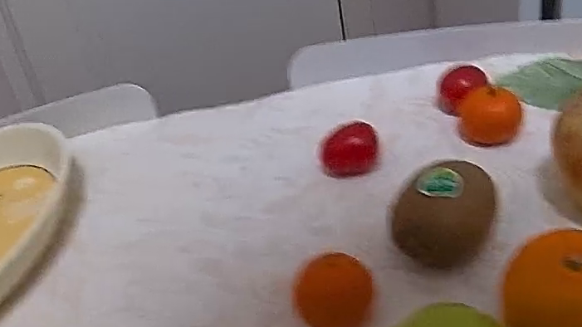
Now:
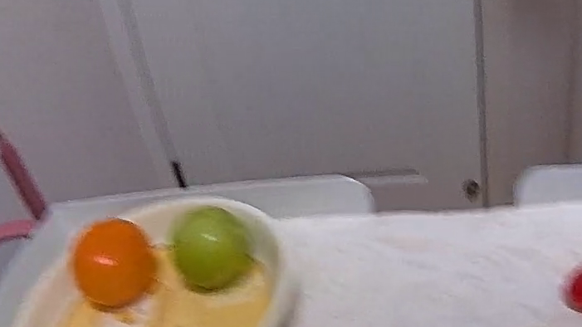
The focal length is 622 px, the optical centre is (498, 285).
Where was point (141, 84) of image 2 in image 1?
[15, 54]
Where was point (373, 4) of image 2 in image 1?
out of view
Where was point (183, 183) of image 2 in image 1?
hidden
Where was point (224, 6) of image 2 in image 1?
out of view
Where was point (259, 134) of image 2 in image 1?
hidden
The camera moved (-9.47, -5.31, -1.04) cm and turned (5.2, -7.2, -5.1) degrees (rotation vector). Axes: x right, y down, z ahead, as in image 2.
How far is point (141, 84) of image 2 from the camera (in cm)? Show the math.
In image 1: (15, 54)
Lens distortion: too large to triangulate
Estimated depth ~ 120.2 cm
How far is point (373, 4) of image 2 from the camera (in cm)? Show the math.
In image 1: out of view, so can't triangulate
Estimated depth ~ 114.8 cm
